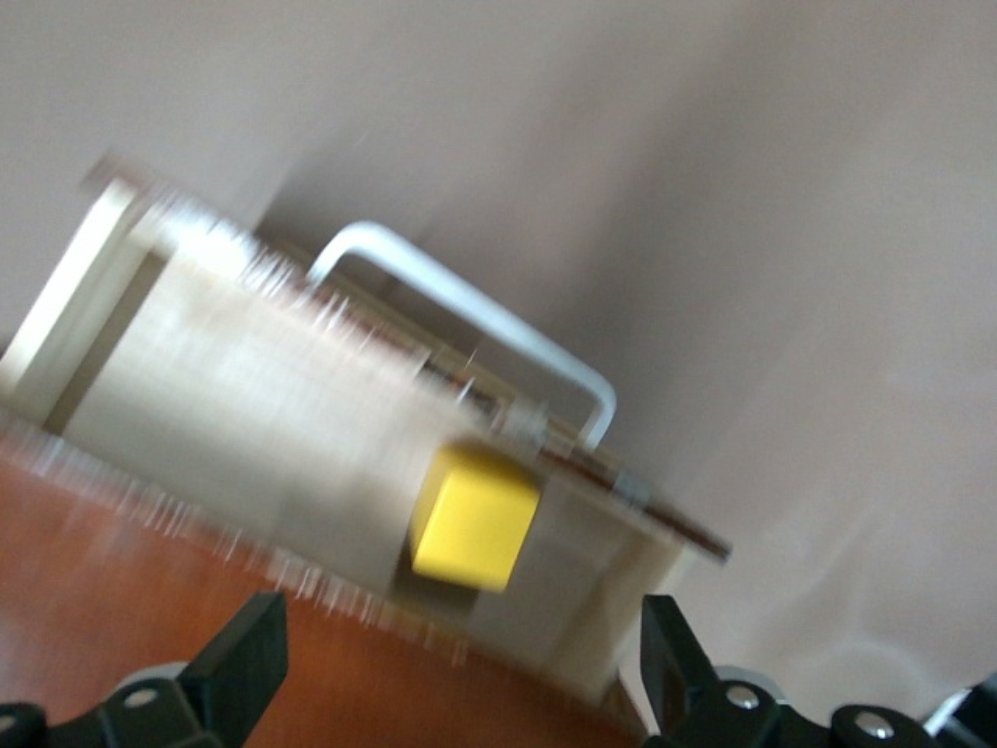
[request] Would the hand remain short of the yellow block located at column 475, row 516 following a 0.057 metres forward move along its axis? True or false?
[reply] true
